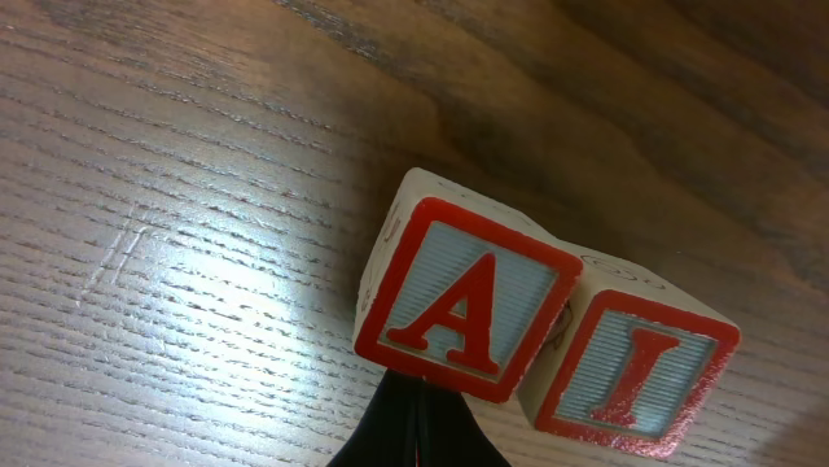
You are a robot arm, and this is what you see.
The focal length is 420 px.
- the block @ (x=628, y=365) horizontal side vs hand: right
